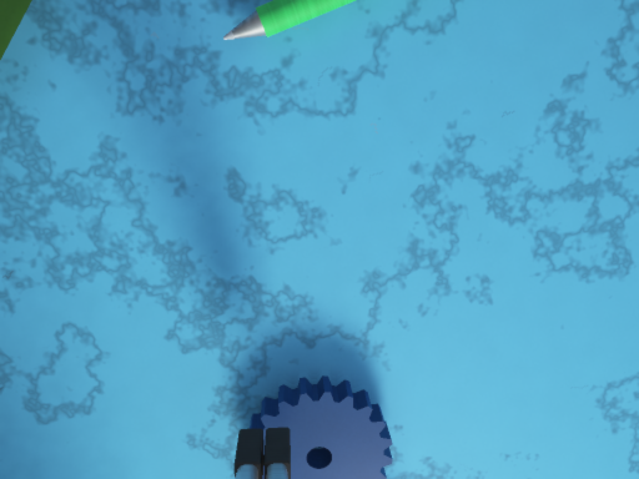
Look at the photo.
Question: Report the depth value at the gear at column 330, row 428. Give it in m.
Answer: 0.191 m

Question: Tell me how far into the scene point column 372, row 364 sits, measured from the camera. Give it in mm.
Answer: 198 mm

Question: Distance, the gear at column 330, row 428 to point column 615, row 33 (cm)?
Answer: 16.7 cm

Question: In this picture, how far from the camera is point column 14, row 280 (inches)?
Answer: 7.1 in

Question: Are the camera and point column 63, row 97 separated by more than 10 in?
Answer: no

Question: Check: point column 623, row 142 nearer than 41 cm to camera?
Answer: yes

